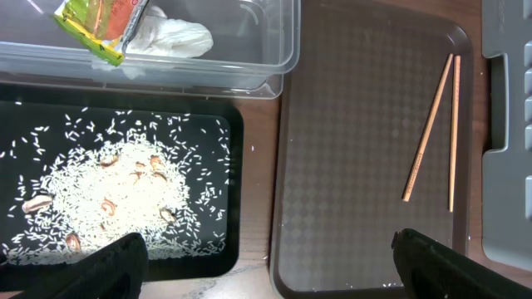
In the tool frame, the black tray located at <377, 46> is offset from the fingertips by 15.9 cm right, 3.5 cm up and 34.5 cm forward.
